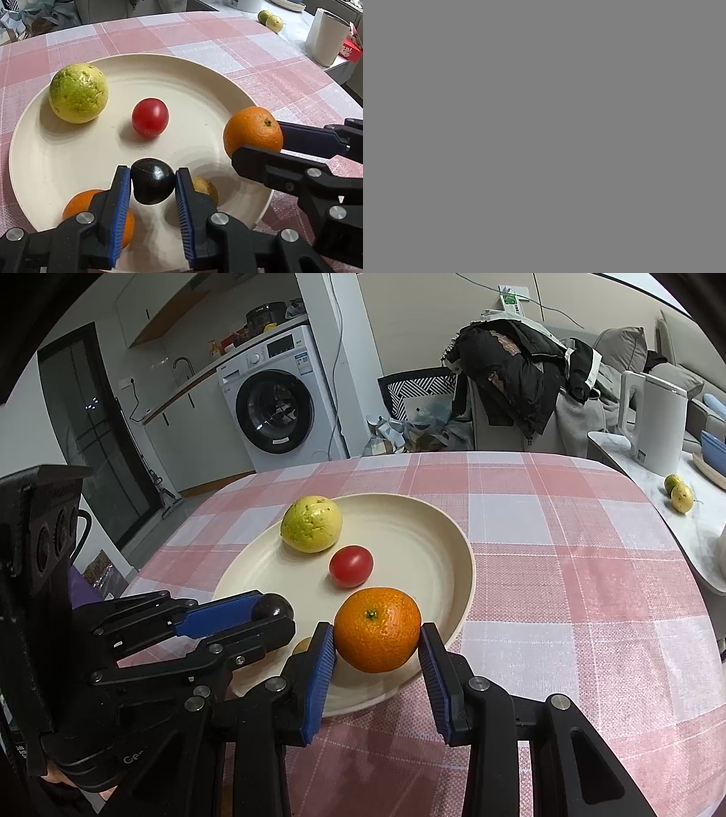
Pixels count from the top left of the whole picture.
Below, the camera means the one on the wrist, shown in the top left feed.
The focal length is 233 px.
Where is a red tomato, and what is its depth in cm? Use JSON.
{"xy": [150, 117], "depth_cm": 17.4}
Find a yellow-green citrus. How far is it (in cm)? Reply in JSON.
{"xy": [78, 93], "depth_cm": 16.4}
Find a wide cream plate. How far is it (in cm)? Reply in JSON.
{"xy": [38, 149], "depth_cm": 16.7}
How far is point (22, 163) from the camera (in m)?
0.14
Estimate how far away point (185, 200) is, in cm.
9.7
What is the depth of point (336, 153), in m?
0.11
